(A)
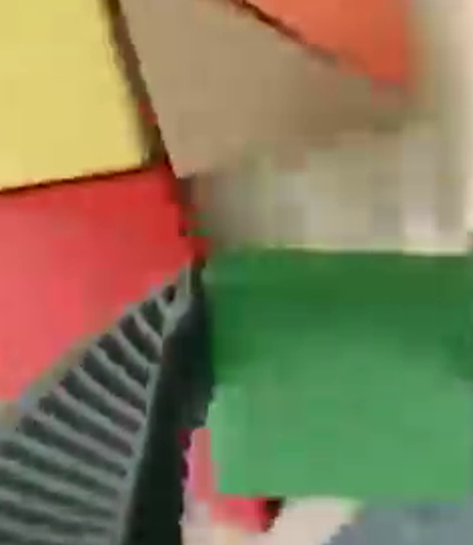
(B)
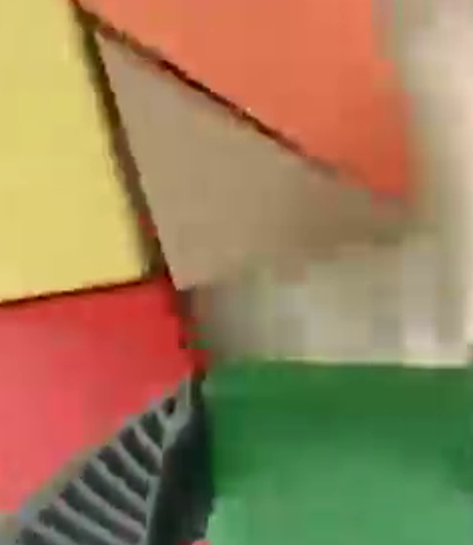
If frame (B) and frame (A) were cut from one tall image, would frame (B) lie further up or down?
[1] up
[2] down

1

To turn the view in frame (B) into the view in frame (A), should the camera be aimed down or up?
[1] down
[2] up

1

